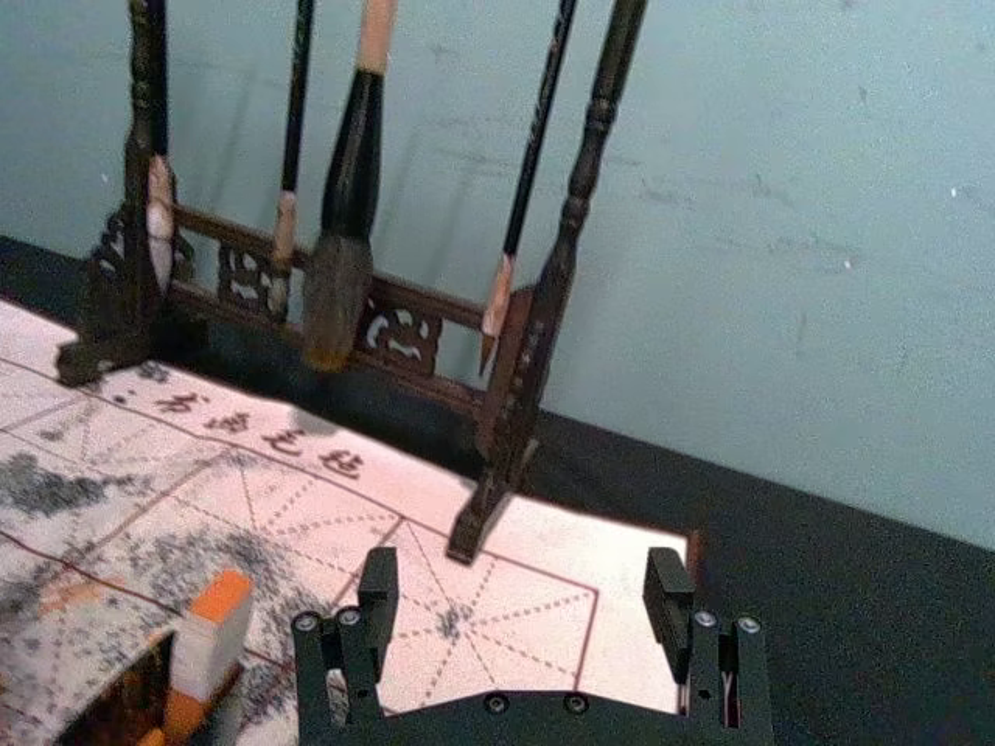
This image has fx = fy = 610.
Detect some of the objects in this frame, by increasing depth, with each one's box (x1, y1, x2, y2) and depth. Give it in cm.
white calligraphy mat: [0, 303, 686, 746], 27.8 cm
calligraphy brush: [302, 0, 396, 371], 28.3 cm
calligraphy brush: [267, 0, 314, 320], 31.1 cm
calligraphy brush: [146, 0, 174, 297], 32.4 cm
wooden brush stand: [58, 0, 645, 564], 36.1 cm

